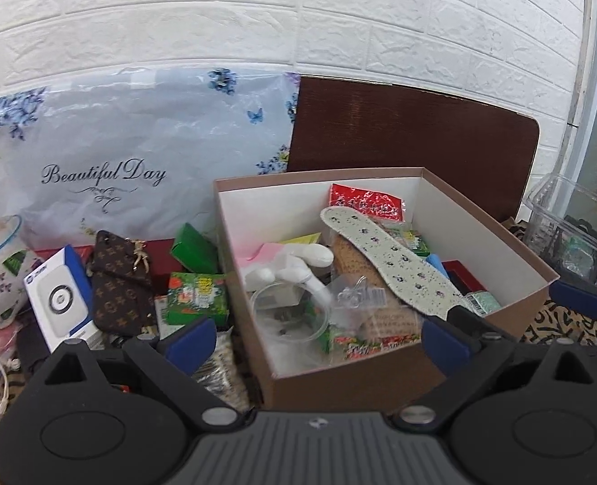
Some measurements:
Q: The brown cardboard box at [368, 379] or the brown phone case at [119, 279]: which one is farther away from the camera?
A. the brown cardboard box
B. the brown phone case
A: B
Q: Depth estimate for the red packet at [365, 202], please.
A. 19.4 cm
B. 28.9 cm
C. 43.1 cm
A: C
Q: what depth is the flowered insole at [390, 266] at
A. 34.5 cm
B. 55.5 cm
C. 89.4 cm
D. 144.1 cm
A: A
